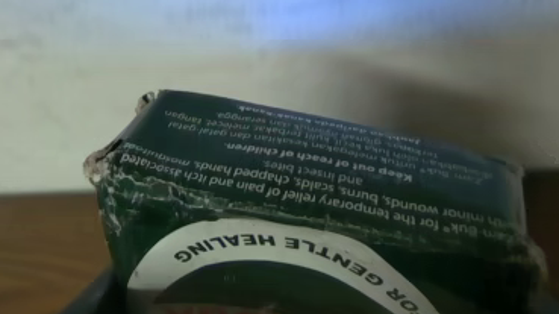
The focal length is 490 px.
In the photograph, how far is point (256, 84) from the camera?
0.218 metres

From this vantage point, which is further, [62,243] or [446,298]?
[62,243]

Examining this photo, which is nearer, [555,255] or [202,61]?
[202,61]

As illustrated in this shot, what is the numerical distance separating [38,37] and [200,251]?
18.2 cm

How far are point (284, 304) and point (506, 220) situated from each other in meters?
0.032

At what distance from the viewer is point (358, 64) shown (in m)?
0.200

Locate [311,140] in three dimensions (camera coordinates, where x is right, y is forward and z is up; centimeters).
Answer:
(0.5, 7.5, 0.3)

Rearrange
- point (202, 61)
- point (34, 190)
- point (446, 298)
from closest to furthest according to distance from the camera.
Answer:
point (446, 298), point (202, 61), point (34, 190)

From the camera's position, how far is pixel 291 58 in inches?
7.98

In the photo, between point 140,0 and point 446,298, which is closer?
point 446,298

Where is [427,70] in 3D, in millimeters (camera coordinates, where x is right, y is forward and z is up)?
(60, 197, 35)

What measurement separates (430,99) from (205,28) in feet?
0.330

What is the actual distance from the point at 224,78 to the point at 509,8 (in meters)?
0.118

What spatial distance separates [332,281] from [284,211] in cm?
1.2

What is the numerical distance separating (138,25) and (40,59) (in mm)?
59

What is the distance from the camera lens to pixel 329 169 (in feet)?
0.231

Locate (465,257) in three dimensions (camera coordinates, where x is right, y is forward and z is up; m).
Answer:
(0.023, 0.062, -0.012)

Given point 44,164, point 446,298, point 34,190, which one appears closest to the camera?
point 446,298

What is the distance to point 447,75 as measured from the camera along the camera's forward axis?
0.647 feet

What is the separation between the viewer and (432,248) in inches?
2.45

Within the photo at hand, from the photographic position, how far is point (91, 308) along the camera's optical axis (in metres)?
0.072

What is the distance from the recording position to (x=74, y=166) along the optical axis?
1.035 feet

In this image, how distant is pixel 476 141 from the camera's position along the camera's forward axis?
0.769 ft
